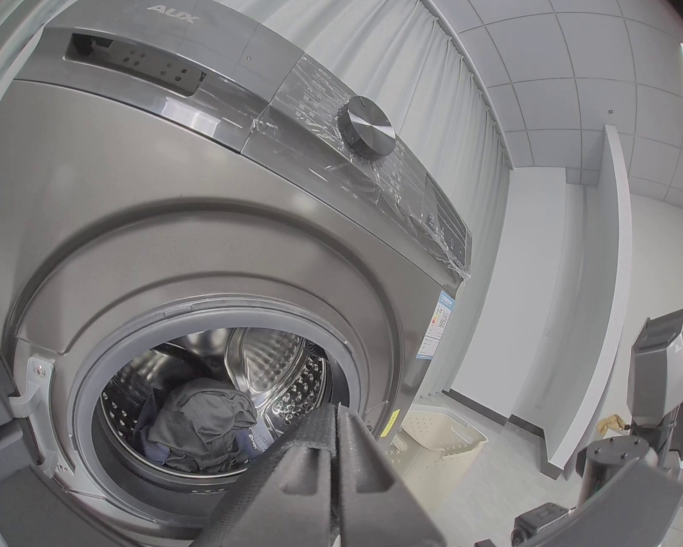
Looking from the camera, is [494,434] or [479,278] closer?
[494,434]

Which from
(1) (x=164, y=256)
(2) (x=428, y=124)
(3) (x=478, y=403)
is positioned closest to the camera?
(1) (x=164, y=256)

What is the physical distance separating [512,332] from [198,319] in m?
2.605

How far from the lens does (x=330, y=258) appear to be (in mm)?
198

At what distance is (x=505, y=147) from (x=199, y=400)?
338.7cm

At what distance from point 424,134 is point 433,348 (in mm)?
1237

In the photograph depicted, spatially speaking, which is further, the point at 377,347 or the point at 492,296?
the point at 492,296

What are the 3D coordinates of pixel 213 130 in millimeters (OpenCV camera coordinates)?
(-81, -94, 115)

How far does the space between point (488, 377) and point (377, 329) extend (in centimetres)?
240.7

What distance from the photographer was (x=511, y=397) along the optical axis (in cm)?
164.9

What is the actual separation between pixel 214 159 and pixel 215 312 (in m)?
0.104

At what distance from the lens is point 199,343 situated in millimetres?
382

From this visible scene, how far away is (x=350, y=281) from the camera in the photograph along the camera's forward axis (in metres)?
0.216

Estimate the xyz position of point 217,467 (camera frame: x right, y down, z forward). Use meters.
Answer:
(-0.199, 0.310, 0.243)

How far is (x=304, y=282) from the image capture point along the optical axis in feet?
0.620

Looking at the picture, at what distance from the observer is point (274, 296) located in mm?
174

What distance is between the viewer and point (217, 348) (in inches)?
15.80

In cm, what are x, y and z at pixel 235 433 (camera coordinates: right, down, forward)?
(-19.9, 30.1, 32.4)

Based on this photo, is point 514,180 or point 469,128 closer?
point 469,128

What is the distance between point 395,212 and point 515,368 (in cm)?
246.5

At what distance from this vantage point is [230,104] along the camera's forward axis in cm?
11.6

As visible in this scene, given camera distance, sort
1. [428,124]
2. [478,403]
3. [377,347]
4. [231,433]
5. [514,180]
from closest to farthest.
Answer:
[377,347], [231,433], [428,124], [478,403], [514,180]

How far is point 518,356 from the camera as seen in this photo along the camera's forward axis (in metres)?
1.752
